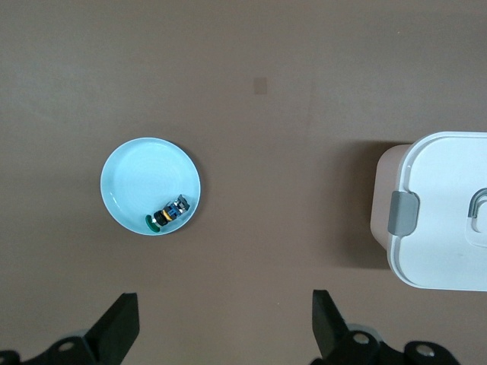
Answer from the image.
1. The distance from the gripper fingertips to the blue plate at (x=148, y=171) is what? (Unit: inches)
17.3 inches
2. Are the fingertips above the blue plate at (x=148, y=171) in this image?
no
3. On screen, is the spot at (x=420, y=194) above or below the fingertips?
above
